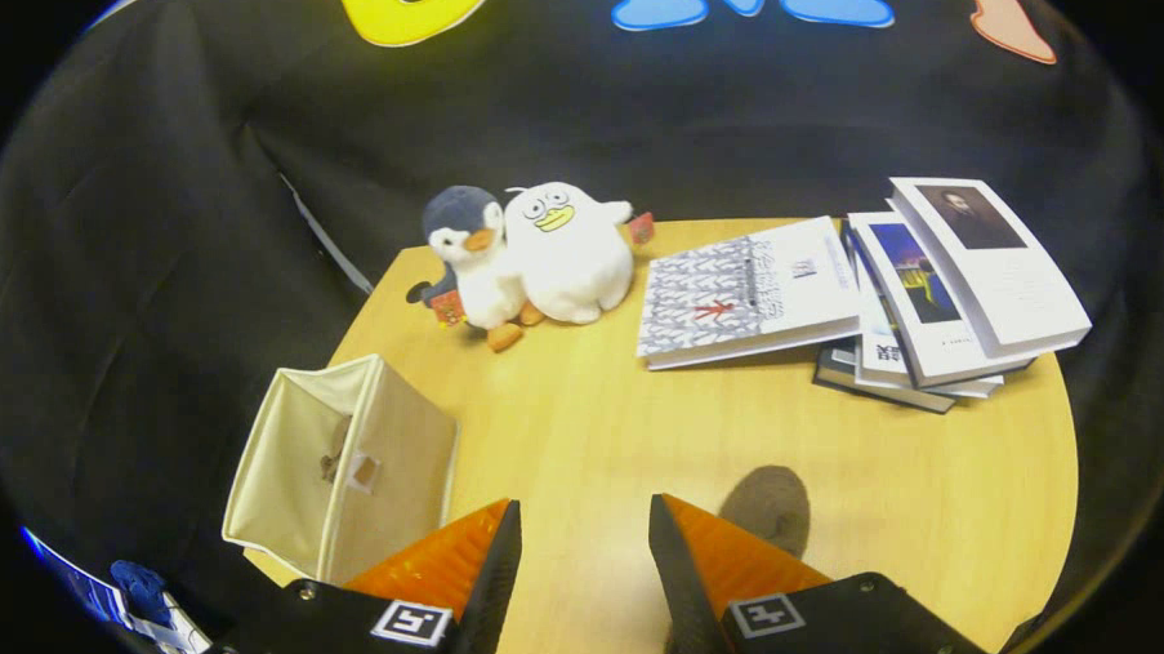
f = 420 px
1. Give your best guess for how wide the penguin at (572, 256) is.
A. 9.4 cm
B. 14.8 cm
B. 14.8 cm
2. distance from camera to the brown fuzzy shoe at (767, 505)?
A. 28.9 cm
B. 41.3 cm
A. 28.9 cm
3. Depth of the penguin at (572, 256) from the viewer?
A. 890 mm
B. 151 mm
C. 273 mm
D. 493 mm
D. 493 mm
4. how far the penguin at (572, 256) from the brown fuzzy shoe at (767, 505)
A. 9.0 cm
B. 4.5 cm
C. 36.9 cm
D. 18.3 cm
C. 36.9 cm
